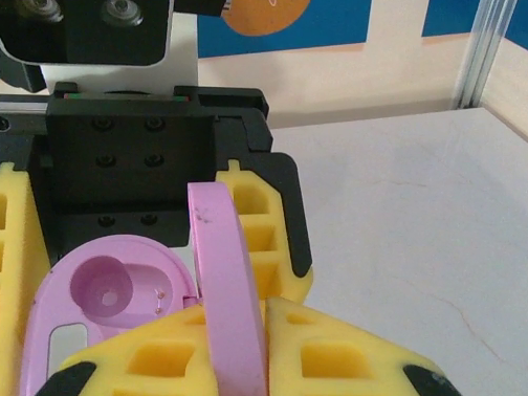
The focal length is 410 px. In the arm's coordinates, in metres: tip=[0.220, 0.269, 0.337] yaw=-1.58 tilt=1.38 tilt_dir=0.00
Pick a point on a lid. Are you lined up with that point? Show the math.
Lid: pixel (228, 307)
Spot straight below the gripper: (247, 318)
Error right in the image ≈ -0.003 m
Error up in the image ≈ -0.015 m, after correcting for the viewing angle (in raw pixels, the point is above the landing spot)
Image right, in the arm's axes = (cos(yaw), sin(yaw)) = (cos(-1.58), sin(-1.58)) = (-0.009, -1.000)
Image up, in the arm's axes = (-sin(yaw), cos(yaw)) = (1.000, -0.009)
Move = error right · image right + error up · image up = -0.003 · (-0.009, -1.000) + (-0.015) · (1.000, -0.009) = (-0.015, 0.003) m
Goal = tip + move = (0.220, 0.269) + (-0.015, 0.003) = (0.205, 0.272) m
Distance to move = √((-0.015)² + 0.003²) = 0.015 m
Lined up (within 0.02 m)? 0.015 < 0.02, so yes
